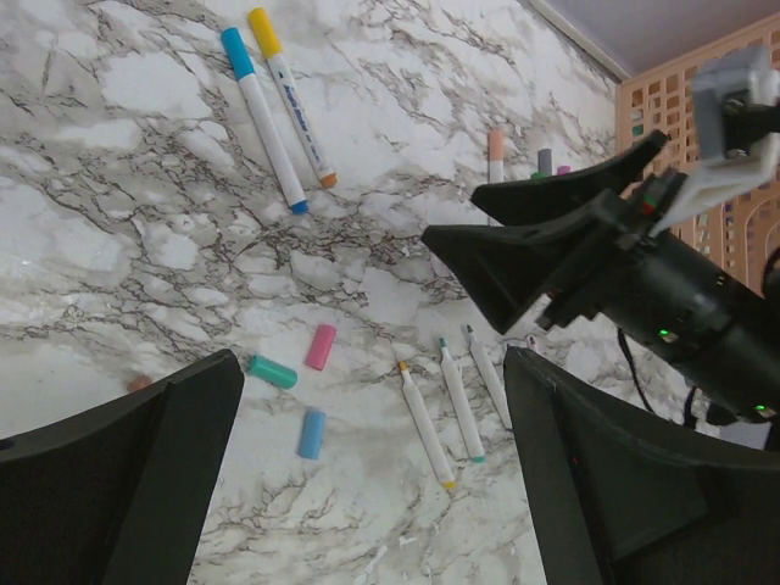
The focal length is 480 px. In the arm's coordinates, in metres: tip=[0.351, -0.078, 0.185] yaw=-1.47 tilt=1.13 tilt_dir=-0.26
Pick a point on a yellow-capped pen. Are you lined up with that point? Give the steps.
Yellow-capped pen: pixel (266, 37)
Spot straight below the gripper: (209, 361)
Offset right in the image ~ 0.022 m
Offset up in the image ~ 0.214 m
Image right, in the arm's axes = (cos(yaw), sin(yaw)) = (cos(-1.47), sin(-1.47)) = (0.101, -0.995)
Image up, in the arm's axes = (-sin(yaw), cos(yaw)) = (0.995, 0.101)
Move = offset right * image right + offset up * image up = 0.022 * (0.101, -0.995) + 0.214 * (0.995, 0.101) = (0.215, 0.000) m
Target = tip + move = (0.351, -0.078) + (0.215, 0.000) = (0.566, -0.078) m
Length of the move = sqrt(0.215**2 + 0.000**2) = 0.215 m
Lined up (within 0.02 m)? 0.215 >= 0.02, so no
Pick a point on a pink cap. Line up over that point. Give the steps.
Pink cap: pixel (326, 332)
Spot straight below the gripper: (209, 361)
Offset right in the image ~ 0.076 m
Offset up in the image ~ 0.020 m
Image right, in the arm's axes = (cos(yaw), sin(yaw)) = (cos(-1.47), sin(-1.47)) = (0.101, -0.995)
Image up, in the arm's axes = (-sin(yaw), cos(yaw)) = (0.995, 0.101)
Move = offset right * image right + offset up * image up = 0.076 * (0.101, -0.995) + 0.020 * (0.995, 0.101) = (0.028, -0.074) m
Target = tip + move = (0.351, -0.078) + (0.028, -0.074) = (0.379, -0.152) m
Length of the move = sqrt(0.028**2 + (-0.074)**2) = 0.079 m
Lined up to begin with (within 0.02 m)? 0.079 >= 0.02, so no
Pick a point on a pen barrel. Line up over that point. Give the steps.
Pen barrel: pixel (280, 72)
Spot straight below the gripper: (209, 361)
Offset right in the image ~ 0.034 m
Offset up in the image ~ 0.193 m
Image right, in the arm's axes = (cos(yaw), sin(yaw)) = (cos(-1.47), sin(-1.47)) = (0.101, -0.995)
Image up, in the arm's axes = (-sin(yaw), cos(yaw)) = (0.995, 0.101)
Move = offset right * image right + offset up * image up = 0.034 * (0.101, -0.995) + 0.193 * (0.995, 0.101) = (0.195, -0.014) m
Target = tip + move = (0.351, -0.078) + (0.195, -0.014) = (0.546, -0.092) m
Length of the move = sqrt(0.195**2 + (-0.014)**2) = 0.196 m
Lined up to begin with (within 0.02 m)? 0.196 >= 0.02, so no
